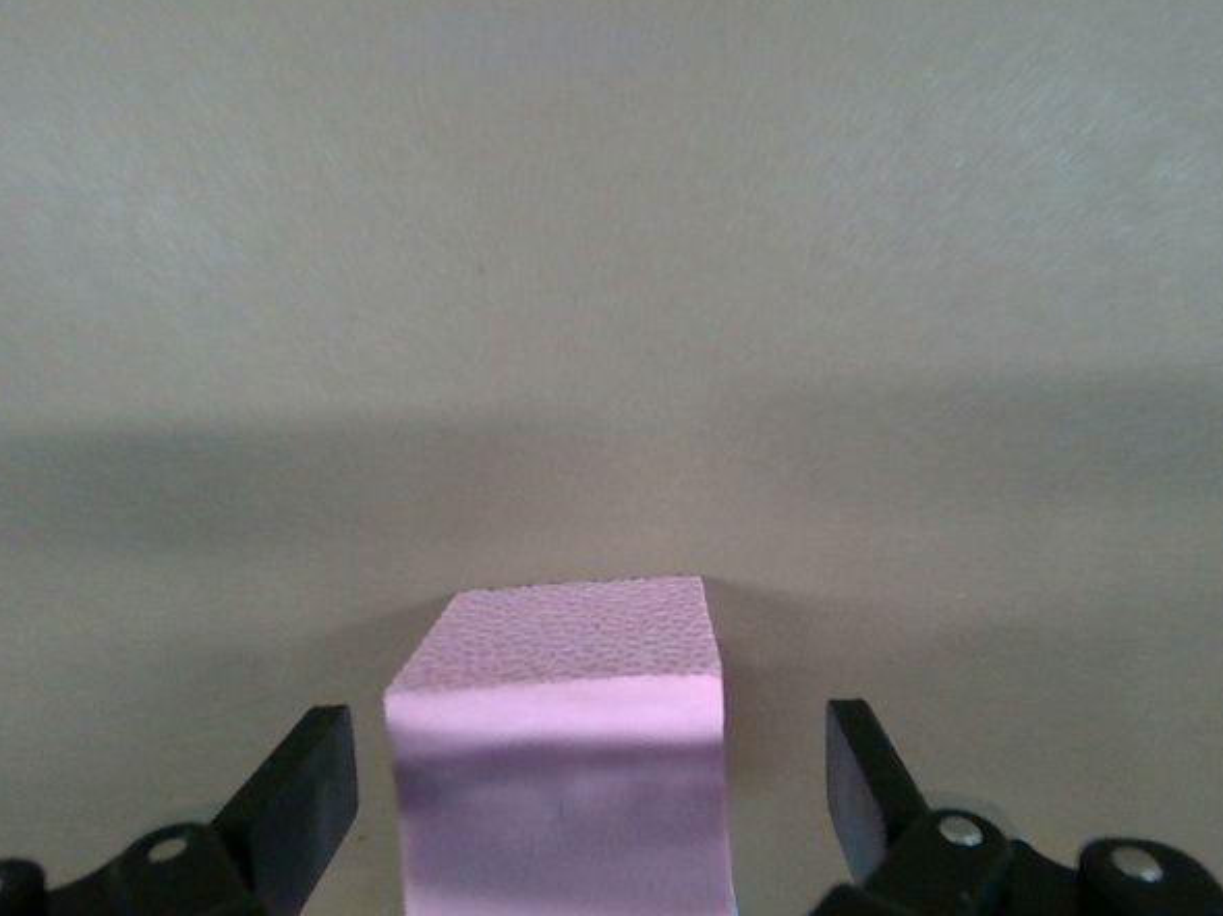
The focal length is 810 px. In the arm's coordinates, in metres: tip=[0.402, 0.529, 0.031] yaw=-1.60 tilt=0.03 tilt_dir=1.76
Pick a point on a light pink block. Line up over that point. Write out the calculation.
Light pink block: pixel (558, 751)
Spot straight below the gripper: (592, 713)
Gap right in the picture ≈ -0.002 m
Gap up in the picture ≈ 0.009 m (measured parallel to the ground, though from here the point appears below the landing spot)
Picture right, in the arm's axes = (cos(yaw), sin(yaw)) = (cos(-1.60), sin(-1.60)) = (-0.029, -1.000)
Picture up, in the arm's axes = (-sin(yaw), cos(yaw)) = (1.000, -0.029)
Move = gap right × picture right + gap up × picture up = -0.002 × (-0.029, -1.000) + 0.009 × (1.000, -0.029) = (0.009, 0.002) m
New position = tip + move = (0.402, 0.529) + (0.009, 0.002) = (0.411, 0.531) m
Distance to move = √(0.009² + 0.002²) = 0.009 m
Lined up already (within 0.02 m)? 0.009 < 0.02, so yes
